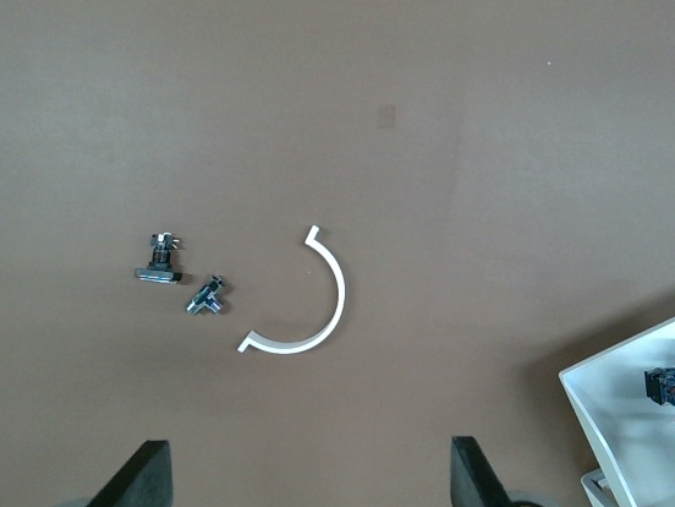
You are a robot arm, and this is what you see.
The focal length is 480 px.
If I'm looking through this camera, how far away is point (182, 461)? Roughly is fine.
67 cm.

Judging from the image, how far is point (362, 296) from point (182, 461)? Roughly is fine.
35 cm.

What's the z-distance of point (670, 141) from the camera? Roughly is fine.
60 cm.

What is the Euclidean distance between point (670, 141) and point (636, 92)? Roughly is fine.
8 cm.

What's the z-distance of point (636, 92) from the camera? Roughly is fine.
60 cm.

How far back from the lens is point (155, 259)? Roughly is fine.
62 cm.

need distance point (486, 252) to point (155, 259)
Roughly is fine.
43 cm.

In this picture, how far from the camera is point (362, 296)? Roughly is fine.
63 cm.

